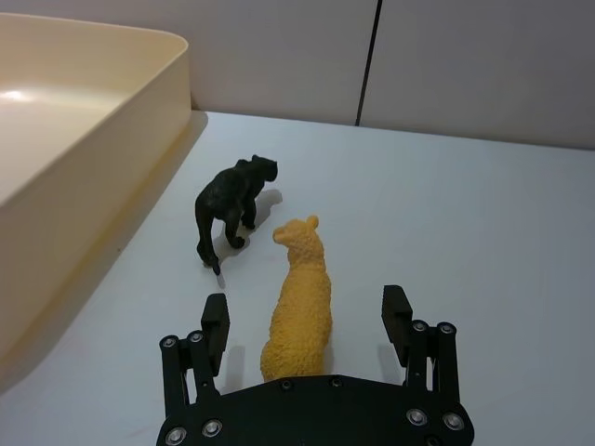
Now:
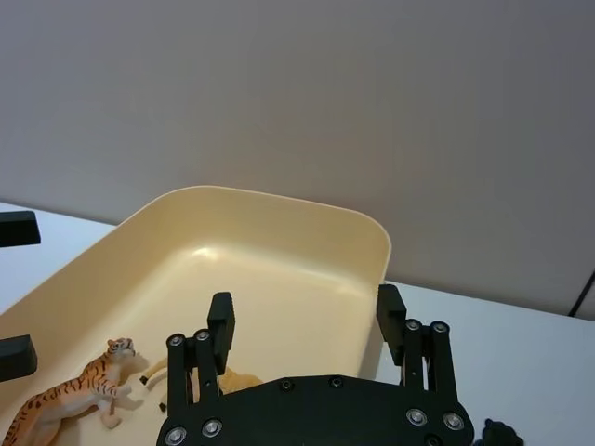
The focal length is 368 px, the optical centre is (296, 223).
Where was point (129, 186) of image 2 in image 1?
out of view
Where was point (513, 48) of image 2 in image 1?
out of view
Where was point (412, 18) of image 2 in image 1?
out of view
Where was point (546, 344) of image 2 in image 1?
[329, 139]
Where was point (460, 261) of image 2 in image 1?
[265, 81]
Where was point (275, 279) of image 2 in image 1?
[99, 111]
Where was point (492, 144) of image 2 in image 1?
out of view
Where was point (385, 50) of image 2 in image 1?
out of view
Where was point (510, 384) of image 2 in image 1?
[296, 162]
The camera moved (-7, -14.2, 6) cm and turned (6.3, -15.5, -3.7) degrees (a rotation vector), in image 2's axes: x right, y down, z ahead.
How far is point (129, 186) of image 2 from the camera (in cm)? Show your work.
In image 1: out of view, so can't triangulate
Depth ~ 43.9 cm
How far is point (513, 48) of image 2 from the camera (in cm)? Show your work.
In image 1: out of view, so can't triangulate
Depth ~ 22.9 cm
